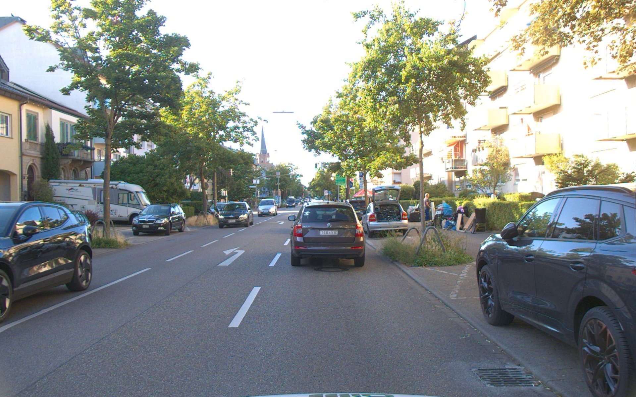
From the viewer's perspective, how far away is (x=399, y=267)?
12405mm

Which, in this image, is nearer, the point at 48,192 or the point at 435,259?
the point at 435,259

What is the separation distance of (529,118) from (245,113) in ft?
63.0

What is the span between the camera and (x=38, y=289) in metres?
7.91

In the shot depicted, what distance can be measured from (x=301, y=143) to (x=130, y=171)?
14.1m

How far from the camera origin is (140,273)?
11.7 m

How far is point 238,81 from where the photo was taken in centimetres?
3509

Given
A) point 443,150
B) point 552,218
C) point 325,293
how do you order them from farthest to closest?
point 443,150 > point 325,293 > point 552,218

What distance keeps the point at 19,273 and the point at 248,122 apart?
94.5 ft

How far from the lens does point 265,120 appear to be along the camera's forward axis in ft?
117

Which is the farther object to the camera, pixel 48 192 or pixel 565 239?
pixel 48 192

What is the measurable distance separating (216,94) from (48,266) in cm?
3206

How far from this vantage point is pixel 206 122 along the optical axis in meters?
33.2

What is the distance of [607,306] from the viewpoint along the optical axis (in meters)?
4.04

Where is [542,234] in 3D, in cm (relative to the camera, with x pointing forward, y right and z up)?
(554, 227, -38)

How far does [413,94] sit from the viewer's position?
14.1 m

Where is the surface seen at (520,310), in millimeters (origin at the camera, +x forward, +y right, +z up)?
(5863, 2168, -1206)

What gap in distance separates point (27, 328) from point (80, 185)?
104ft

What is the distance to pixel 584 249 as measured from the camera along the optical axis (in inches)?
172

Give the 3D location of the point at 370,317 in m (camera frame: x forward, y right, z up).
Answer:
(7.08, 0.63, -1.55)

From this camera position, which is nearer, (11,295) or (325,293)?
(11,295)

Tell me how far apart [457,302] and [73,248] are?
20.9 feet

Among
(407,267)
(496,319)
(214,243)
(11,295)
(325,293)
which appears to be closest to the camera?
(496,319)
